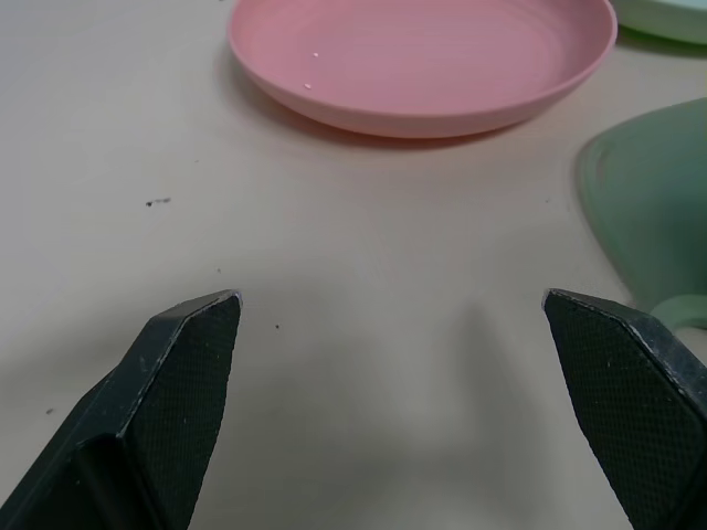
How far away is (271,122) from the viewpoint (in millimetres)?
208

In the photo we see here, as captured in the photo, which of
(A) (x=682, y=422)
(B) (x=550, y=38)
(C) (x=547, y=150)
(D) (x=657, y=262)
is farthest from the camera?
(B) (x=550, y=38)

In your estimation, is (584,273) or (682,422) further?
(584,273)

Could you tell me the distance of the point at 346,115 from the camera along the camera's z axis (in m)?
0.188

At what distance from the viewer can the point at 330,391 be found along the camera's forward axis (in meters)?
0.122

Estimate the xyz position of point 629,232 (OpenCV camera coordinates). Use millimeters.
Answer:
(99, -12, 155)

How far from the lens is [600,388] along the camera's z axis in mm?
79

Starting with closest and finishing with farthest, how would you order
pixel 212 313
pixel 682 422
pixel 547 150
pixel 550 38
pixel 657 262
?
pixel 682 422, pixel 212 313, pixel 657 262, pixel 547 150, pixel 550 38

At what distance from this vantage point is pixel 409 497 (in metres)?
0.105

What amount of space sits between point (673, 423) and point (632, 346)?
1.3 cm

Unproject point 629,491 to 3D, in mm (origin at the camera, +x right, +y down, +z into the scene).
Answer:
(45, 37, 71)

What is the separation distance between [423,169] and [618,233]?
7.8cm

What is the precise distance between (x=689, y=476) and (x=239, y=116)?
210 mm

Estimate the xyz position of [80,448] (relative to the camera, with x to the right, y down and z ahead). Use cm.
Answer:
(-3.5, 2.3, 5.5)

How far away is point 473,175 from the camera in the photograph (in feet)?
0.597

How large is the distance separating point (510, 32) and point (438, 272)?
0.178m

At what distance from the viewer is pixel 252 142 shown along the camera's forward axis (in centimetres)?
20.0

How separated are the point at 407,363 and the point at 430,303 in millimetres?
23

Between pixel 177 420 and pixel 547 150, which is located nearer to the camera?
pixel 177 420

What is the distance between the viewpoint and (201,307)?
0.269 feet

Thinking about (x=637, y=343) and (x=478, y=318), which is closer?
(x=637, y=343)

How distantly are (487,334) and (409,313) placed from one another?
25 mm

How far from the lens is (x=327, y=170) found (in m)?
0.186
